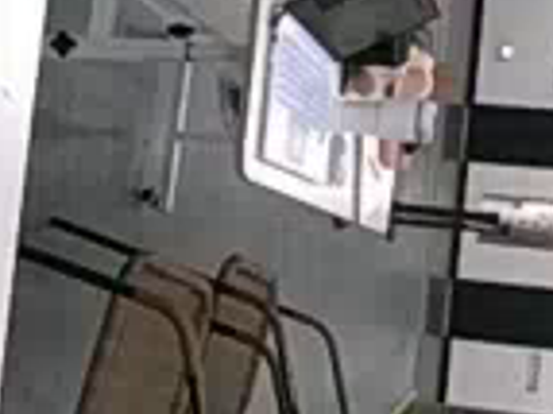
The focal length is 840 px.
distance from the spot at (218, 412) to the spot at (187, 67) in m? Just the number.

1.02

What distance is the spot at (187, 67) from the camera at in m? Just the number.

2.55

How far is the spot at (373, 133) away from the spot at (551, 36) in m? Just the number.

7.55

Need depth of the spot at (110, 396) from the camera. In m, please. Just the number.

1.54

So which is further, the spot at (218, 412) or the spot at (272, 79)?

spot at (218, 412)

